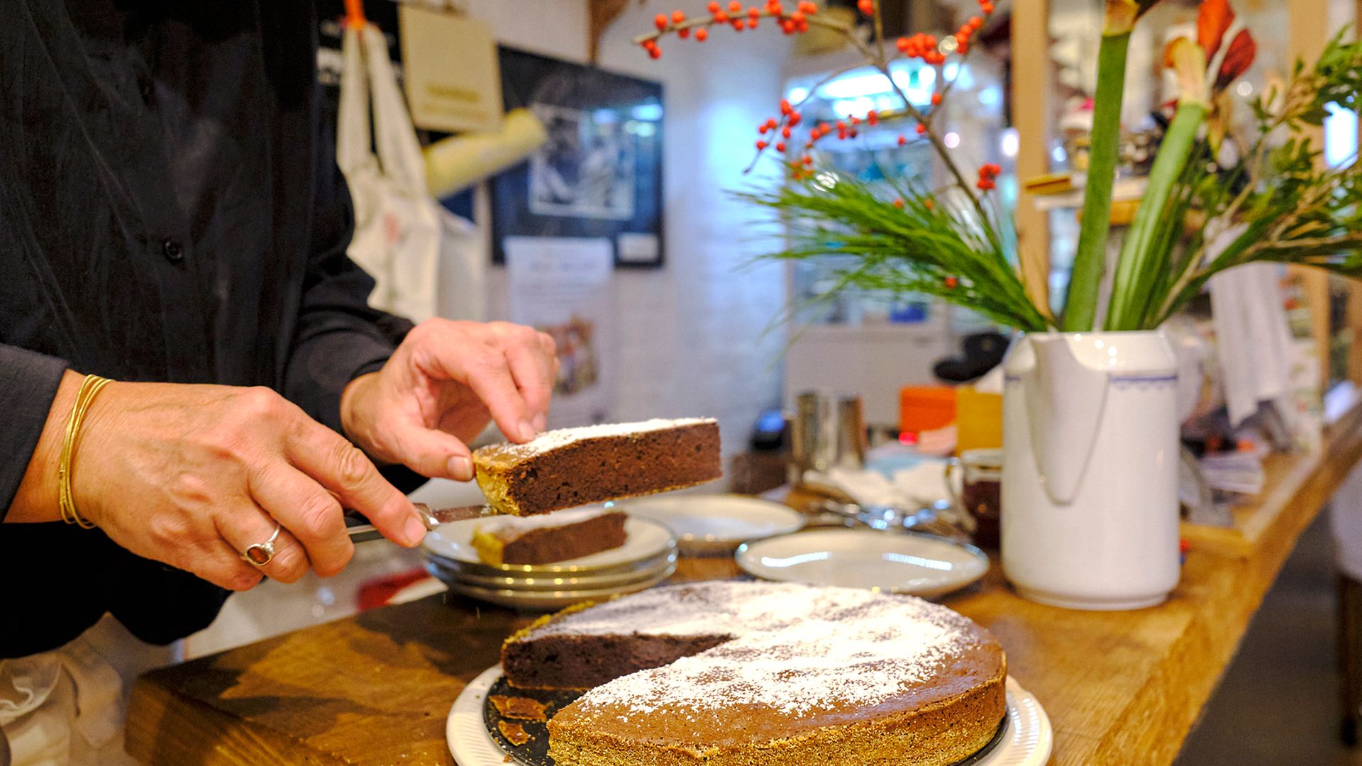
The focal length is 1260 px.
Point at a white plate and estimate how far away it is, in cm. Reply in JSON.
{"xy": [606, 559], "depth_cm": 92.0}
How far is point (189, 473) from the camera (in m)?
0.655
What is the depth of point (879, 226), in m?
0.909
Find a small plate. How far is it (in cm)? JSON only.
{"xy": [867, 562], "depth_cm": 99.2}
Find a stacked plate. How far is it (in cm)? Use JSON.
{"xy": [555, 576], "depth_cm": 88.6}
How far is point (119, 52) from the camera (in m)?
0.853
